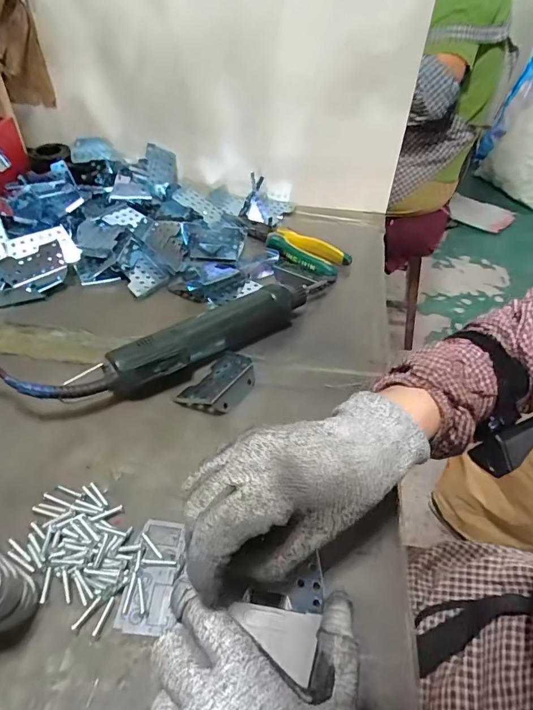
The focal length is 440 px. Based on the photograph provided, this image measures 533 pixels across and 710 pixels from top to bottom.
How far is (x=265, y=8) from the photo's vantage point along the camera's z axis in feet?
2.172

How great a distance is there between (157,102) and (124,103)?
0.053m

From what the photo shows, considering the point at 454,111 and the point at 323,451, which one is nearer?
the point at 323,451

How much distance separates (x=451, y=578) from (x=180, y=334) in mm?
374

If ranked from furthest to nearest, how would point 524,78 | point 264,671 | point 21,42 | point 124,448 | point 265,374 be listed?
point 524,78 → point 21,42 → point 265,374 → point 124,448 → point 264,671

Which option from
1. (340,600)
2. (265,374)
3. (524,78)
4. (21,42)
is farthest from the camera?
(524,78)

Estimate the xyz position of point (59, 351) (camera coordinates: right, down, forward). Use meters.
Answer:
(-0.199, -0.003, 0.424)

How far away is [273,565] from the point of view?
0.238 m

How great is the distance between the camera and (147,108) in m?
0.619

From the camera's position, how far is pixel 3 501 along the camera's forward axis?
31.8cm

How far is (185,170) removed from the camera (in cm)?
67.3

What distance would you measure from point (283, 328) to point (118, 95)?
43.4 cm

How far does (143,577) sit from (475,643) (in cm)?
30.7

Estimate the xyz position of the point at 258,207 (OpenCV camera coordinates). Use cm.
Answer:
(-1.1, -20.9, 62.3)

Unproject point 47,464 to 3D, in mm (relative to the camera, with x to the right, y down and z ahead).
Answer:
(-169, 85, 342)

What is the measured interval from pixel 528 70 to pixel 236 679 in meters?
2.868

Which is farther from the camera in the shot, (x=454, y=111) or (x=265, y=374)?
(x=454, y=111)

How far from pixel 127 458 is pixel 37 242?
11.71 inches

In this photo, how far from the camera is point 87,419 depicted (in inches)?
14.61

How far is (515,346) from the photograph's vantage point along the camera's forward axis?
1.158 feet

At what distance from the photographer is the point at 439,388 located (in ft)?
0.989

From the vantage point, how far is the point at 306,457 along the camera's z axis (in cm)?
23.1

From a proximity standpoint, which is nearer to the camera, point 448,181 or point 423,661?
point 423,661
